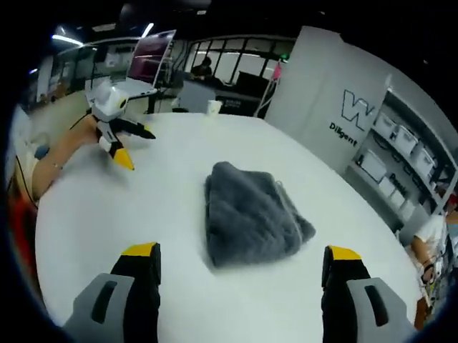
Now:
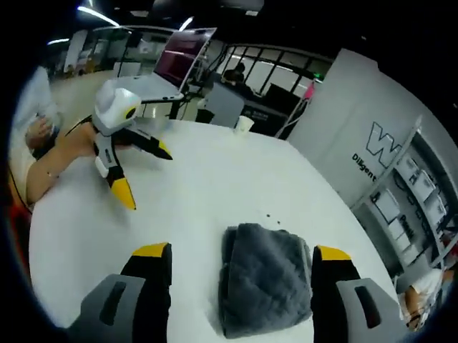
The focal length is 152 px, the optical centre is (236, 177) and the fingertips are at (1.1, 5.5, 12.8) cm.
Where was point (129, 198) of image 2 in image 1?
[128, 161]
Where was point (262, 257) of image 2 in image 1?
[234, 184]
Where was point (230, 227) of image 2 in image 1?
[208, 176]
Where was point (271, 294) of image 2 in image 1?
[248, 212]
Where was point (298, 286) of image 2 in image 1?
[275, 209]
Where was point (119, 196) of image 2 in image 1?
[121, 161]
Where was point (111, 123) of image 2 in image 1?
[109, 112]
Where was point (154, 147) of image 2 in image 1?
[141, 130]
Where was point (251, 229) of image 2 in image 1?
[224, 165]
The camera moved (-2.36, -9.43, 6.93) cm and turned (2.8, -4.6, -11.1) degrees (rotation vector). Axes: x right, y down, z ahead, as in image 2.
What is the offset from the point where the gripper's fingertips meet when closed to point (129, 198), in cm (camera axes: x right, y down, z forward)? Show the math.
In image 1: (128, 161)
Lens distortion: too large to triangulate
Depth: about 17.7 cm
Right of the camera: about -15.4 cm
Down from the camera: about 2.9 cm
Offset = (right, down, depth) - fingertips = (-15.4, 2.9, 17.7) - (1.1, 5.5, 12.8) = (-16.5, -2.6, 4.9) cm
Is that point where the fingertips would close? no
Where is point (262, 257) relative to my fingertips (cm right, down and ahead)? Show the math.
In image 1: (234, 184)
Lens distortion: too large to triangulate
Depth: about 20.3 cm
Right of the camera: about 3.9 cm
Down from the camera: about 12.0 cm
Offset = (right, down, depth) - fingertips = (3.9, 12.0, 20.3) - (1.1, 5.5, 12.8) = (2.8, 6.5, 7.5) cm
Is that point where the fingertips would close? no
